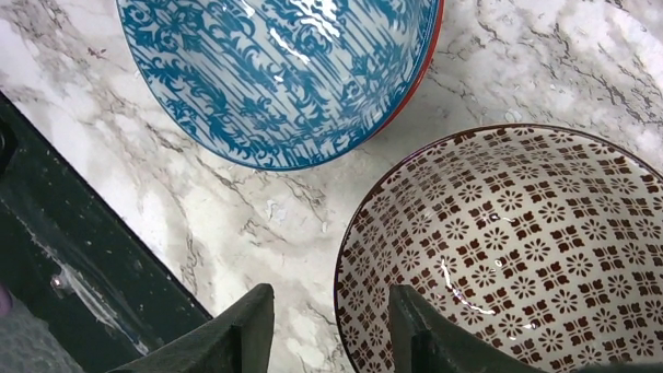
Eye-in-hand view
The brown-red lattice bowl at (522, 255) is located 9 cm from the end effector's fingertips.
Lining my fingers up with the blue-patterned bowl at (279, 69) takes a sideways move of 2 cm to the left.
The approach-axis offset between the TCP and the blue-patterned bowl at (279, 69) is 10 cm.
